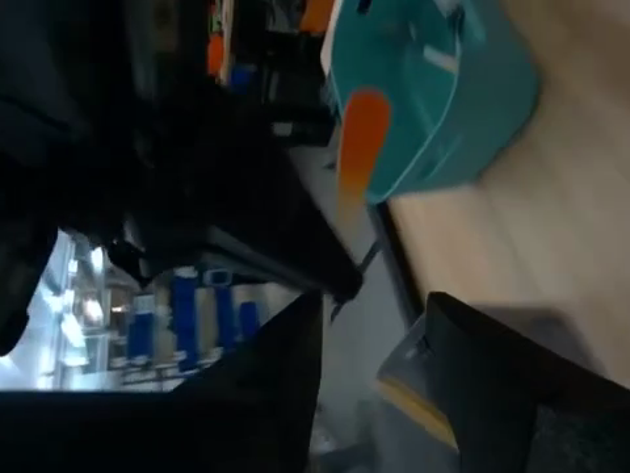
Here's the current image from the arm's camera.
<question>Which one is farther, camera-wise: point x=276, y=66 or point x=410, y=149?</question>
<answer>point x=276, y=66</answer>
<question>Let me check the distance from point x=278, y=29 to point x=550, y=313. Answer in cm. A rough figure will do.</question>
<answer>309</answer>
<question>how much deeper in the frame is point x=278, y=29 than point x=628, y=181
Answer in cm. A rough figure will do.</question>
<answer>274</answer>
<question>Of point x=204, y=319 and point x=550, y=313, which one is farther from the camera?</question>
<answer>point x=204, y=319</answer>
